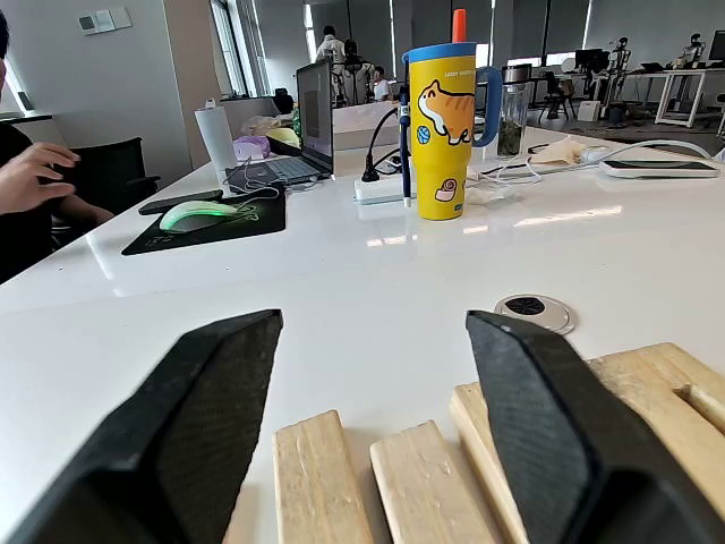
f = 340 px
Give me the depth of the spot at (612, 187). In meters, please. The spot at (612, 187) sits about 0.541 meters away.
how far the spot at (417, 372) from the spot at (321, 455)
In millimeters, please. Somewhere around 91 millimeters.
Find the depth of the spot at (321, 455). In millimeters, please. About 165 millimeters.
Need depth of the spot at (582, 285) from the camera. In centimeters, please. The spot at (582, 285) sits about 30.7 centimeters away.
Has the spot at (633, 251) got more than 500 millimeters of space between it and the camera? No.
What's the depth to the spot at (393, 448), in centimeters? 16.5 centimeters or so.
